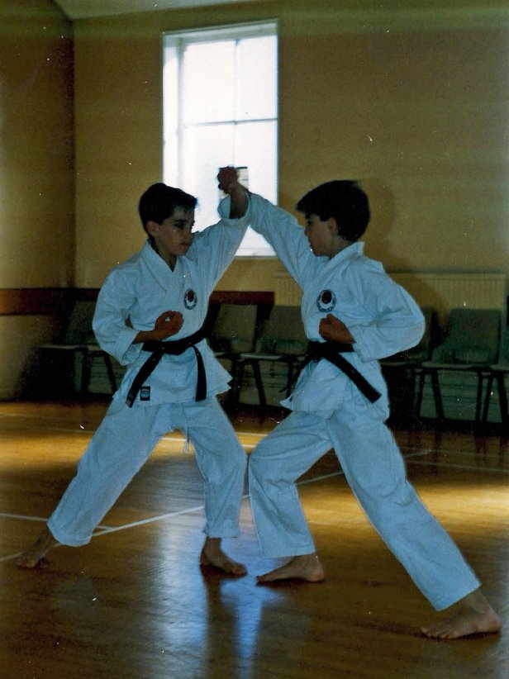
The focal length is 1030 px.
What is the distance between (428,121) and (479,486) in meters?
3.63

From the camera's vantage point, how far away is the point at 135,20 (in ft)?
28.7

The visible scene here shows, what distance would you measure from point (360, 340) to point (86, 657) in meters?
0.98

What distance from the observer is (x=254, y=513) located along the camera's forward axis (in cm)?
283

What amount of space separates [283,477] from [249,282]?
5.60m

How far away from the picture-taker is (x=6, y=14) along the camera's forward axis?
8352 millimetres

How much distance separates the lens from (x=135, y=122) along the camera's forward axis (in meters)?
8.78

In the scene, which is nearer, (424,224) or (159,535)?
(159,535)

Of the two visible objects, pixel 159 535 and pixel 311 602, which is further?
pixel 159 535

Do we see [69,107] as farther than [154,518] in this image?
Yes

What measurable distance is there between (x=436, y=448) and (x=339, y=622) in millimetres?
3352

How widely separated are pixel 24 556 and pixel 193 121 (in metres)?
6.09

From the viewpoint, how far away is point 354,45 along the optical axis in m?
7.77

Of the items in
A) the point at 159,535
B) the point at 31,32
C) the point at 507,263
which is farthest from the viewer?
the point at 31,32

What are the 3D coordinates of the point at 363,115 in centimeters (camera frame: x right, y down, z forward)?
(82, -169, 776)

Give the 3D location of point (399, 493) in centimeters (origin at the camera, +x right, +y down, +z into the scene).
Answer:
(35, 37, 250)

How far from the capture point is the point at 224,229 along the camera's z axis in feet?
10.1

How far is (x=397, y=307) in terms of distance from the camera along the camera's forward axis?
254 centimetres

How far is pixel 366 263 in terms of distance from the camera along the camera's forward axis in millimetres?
2643

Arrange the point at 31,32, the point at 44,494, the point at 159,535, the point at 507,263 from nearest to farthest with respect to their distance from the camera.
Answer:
the point at 159,535 → the point at 44,494 → the point at 507,263 → the point at 31,32

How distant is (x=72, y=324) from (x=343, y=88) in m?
2.95

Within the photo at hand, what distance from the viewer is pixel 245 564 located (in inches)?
125

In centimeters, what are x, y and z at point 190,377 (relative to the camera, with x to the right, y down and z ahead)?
(-19, 11, 303)
